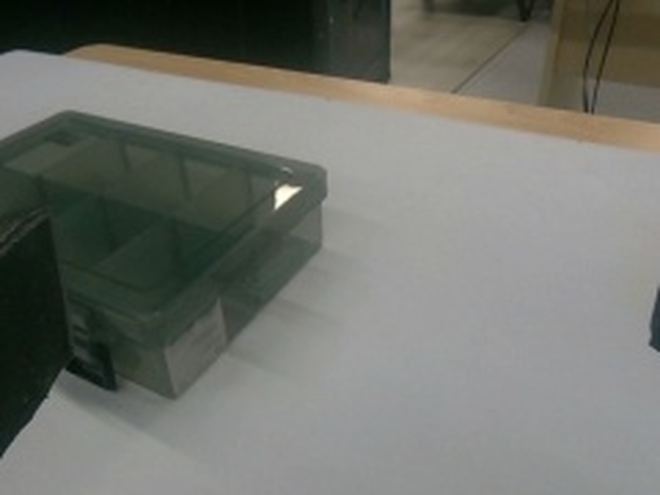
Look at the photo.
(1) In three-dimensional space, how far apart are point 334,122 and point 314,488, in centimetres? Reply in plain English.
Solution: 31 cm
(2) Out of point 339,50 and point 529,306, which is closer in? Reply in plain English.
Solution: Looks like point 529,306.
(3) Which has more distance from the camera: point 314,488 or point 317,394? Reply in plain English.
Solution: It would be point 317,394.
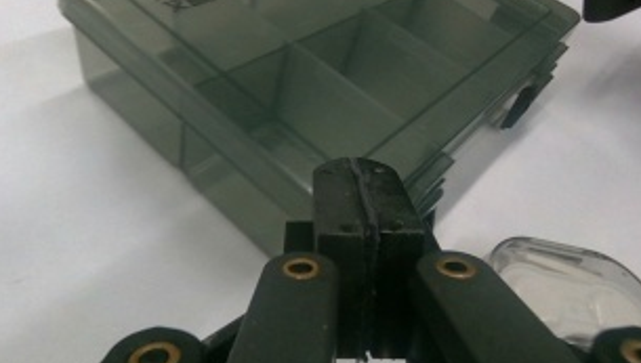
(4) In three-dimensional space, how far apart are point 68,63 and point 171,171, in centimetres? Reply in plain English.
Solution: 7 cm
(5) Out of point 68,63 and point 299,280, which is closer in? Reply in plain English.
Solution: Looks like point 299,280.
(6) Which has more distance from the camera: point 522,315 or point 28,82? Reply in plain English.
Solution: It would be point 28,82.
